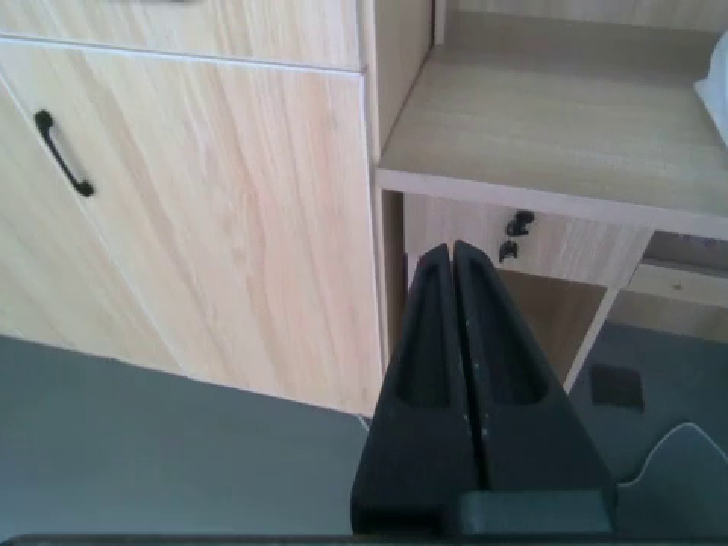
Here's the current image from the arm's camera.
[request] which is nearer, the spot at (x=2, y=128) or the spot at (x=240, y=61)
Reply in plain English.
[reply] Looks like the spot at (x=240, y=61).
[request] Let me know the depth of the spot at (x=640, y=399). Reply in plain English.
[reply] 38.6 inches from the camera.
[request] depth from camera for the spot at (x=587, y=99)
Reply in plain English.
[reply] 23.4 inches from the camera.
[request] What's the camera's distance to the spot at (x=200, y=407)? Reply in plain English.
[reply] The camera is 39.8 inches from the spot at (x=200, y=407).
